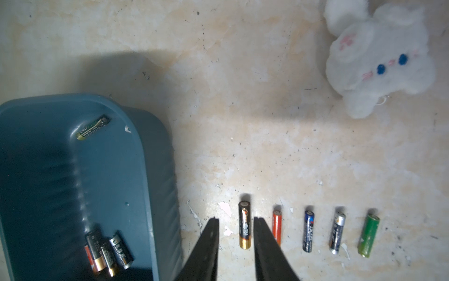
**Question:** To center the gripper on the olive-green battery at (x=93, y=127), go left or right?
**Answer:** left

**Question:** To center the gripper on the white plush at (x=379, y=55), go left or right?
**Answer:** right

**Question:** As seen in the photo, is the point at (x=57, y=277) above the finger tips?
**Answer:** no

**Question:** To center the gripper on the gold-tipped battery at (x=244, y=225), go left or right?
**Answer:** right

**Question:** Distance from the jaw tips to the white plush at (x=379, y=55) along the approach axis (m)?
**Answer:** 0.074

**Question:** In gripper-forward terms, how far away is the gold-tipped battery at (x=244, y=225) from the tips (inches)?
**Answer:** 2.2

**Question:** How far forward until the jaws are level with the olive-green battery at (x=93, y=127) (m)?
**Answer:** 0.111

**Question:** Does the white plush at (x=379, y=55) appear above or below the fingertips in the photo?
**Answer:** above

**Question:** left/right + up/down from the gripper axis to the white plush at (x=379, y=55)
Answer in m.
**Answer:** right 0.111, up 0.087

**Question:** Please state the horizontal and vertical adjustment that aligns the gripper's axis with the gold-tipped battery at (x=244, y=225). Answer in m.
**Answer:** right 0.013, down 0.073

